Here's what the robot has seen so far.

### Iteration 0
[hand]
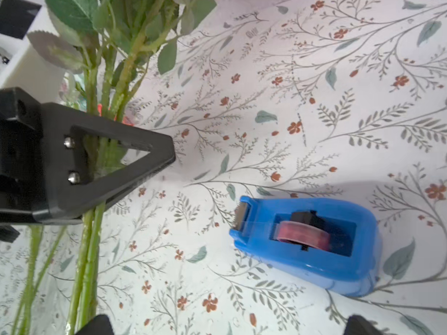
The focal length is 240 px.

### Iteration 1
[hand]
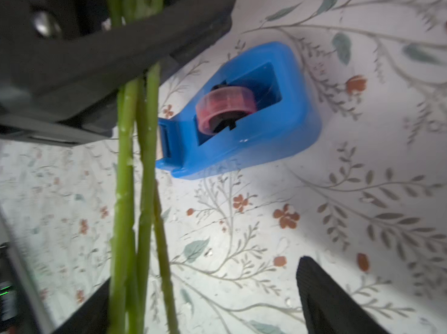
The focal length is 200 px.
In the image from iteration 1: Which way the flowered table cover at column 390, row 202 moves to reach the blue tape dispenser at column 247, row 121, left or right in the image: left.
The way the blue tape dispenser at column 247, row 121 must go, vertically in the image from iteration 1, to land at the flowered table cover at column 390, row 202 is down.
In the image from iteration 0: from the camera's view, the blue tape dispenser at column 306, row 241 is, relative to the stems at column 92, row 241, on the right.
